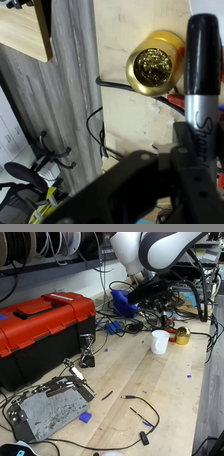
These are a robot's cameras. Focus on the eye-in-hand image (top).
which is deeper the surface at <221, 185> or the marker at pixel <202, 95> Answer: surface at <221, 185>
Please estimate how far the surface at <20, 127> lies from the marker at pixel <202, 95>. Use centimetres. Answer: 394.9
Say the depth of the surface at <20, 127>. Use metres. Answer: 3.874
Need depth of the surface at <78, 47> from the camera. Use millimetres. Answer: 2081
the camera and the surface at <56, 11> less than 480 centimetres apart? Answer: yes
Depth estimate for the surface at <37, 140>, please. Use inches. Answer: 159.5
